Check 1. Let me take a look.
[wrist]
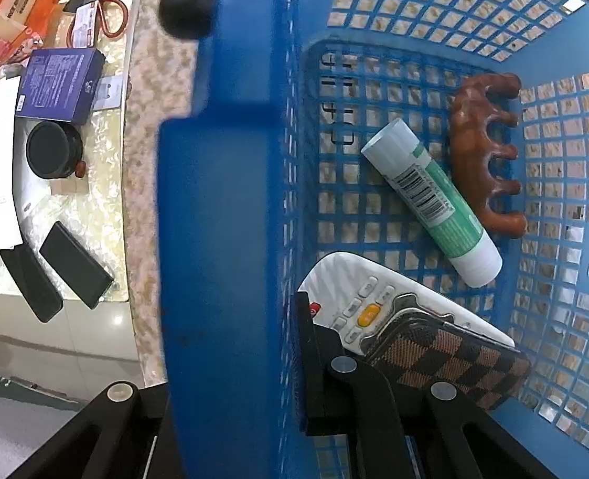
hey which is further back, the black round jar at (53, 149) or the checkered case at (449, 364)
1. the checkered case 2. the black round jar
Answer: 2.
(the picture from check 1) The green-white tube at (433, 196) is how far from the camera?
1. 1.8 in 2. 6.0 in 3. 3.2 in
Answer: 2.
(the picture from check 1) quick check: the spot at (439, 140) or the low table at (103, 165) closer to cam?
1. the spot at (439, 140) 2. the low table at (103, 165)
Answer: 1.
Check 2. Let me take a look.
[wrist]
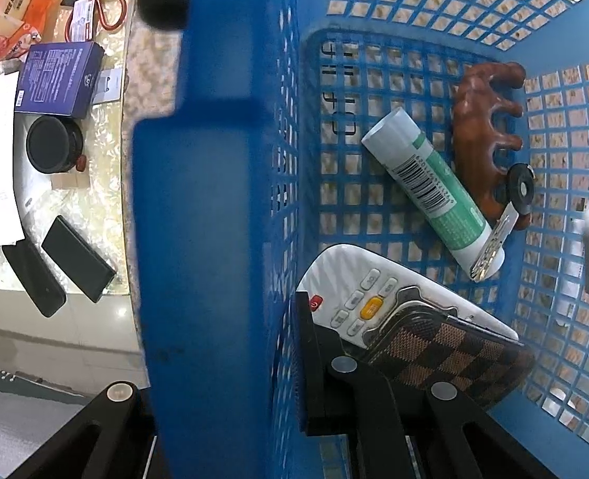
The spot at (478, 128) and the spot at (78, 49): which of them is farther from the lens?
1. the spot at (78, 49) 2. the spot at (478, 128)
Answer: 1.
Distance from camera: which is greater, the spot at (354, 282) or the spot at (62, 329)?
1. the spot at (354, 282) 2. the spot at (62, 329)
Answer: 2.
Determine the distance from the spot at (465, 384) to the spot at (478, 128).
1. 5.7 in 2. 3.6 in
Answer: 1.
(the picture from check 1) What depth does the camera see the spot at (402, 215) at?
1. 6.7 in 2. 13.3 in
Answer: 1.
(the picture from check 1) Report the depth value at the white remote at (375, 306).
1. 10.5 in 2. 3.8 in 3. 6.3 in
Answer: 3.
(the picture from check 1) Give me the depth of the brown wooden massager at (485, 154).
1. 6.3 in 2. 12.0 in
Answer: 1.
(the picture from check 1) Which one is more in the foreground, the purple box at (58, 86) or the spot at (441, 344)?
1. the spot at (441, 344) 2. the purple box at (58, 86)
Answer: 1.
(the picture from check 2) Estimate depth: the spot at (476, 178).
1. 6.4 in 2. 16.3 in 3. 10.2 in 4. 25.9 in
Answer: 1.
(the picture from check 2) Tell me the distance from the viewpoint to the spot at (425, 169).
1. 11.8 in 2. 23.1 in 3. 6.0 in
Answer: 3.
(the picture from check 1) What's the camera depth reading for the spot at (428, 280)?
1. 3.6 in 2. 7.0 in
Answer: 2.
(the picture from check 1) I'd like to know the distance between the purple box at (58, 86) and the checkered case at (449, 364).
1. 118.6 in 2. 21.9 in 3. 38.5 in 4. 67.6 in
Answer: 2.
